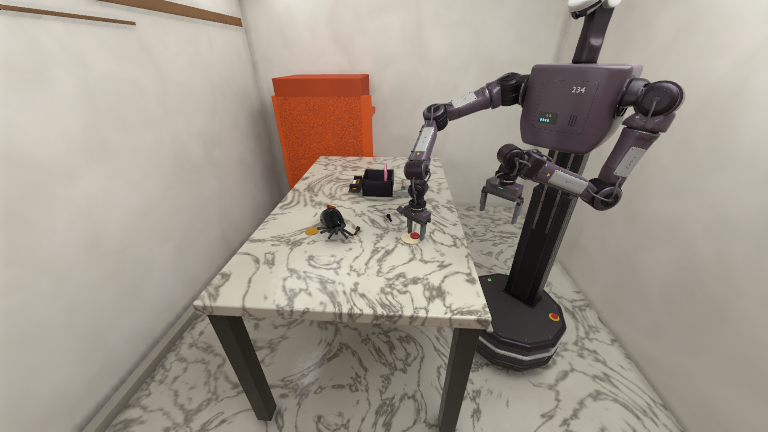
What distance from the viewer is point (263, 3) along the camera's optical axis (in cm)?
226.4

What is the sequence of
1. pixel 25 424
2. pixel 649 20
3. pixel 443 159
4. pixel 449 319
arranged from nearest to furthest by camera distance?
pixel 449 319 → pixel 25 424 → pixel 649 20 → pixel 443 159

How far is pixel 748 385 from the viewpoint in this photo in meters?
0.996

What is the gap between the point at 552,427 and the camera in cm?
123.2

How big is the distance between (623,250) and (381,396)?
1565mm

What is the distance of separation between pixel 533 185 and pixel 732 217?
1.648 meters

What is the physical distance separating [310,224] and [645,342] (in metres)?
1.806

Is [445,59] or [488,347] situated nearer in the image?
[488,347]

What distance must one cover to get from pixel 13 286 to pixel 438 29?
2.844 meters

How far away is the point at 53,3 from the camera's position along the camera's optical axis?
108.3cm

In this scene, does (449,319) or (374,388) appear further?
(374,388)

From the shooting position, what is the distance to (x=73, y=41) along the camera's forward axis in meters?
1.151

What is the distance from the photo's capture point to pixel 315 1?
2.233 m

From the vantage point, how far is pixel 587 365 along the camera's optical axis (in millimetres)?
1477

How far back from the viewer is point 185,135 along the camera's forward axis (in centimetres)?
175.5

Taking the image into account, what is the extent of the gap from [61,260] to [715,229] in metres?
2.682

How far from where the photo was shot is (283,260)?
1.045 metres

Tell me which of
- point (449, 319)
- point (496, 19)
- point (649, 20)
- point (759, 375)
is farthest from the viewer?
point (496, 19)

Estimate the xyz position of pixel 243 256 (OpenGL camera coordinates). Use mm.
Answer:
(-548, -158, -1068)

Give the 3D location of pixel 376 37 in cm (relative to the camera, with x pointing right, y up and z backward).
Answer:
(-6.4, 151.6, -232.8)

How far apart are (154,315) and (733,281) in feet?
8.926

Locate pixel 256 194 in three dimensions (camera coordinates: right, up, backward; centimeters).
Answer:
(-122.3, 20.6, -262.9)
